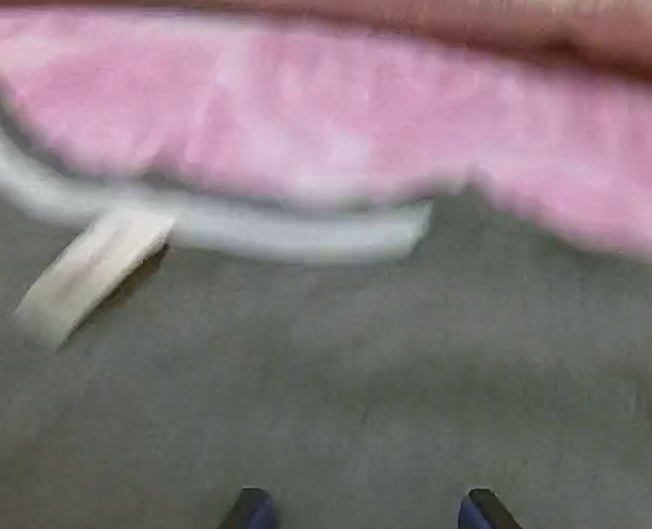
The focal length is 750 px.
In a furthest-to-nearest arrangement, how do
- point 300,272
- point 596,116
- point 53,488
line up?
1. point 596,116
2. point 300,272
3. point 53,488

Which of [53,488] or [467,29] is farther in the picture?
[467,29]

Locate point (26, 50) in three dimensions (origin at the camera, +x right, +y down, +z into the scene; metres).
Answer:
(-0.139, -0.100, 0.320)

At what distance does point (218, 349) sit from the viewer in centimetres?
18.0

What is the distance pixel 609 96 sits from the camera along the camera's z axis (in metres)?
0.272

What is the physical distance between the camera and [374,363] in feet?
0.578

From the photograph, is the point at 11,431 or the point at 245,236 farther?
the point at 245,236

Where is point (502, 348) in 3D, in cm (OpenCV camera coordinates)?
(4.3, 2.0, 18.0)

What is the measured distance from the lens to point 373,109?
26.7 centimetres

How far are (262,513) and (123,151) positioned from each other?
0.175 metres

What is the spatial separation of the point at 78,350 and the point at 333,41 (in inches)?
6.96

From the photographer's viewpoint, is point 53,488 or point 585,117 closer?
point 53,488

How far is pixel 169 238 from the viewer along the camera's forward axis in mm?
216

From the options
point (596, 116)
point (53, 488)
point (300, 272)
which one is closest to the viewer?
point (53, 488)

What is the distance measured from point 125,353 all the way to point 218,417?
3.2 cm

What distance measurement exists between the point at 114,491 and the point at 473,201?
0.136 meters

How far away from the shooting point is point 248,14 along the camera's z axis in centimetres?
32.4

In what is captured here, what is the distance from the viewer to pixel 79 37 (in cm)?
32.4

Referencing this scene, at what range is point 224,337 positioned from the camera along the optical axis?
0.182 m

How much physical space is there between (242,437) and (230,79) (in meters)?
0.166

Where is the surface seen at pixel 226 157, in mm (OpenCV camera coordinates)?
(-33, -36, 250)

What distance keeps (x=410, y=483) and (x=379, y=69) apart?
0.583 feet

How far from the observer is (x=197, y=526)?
146 millimetres
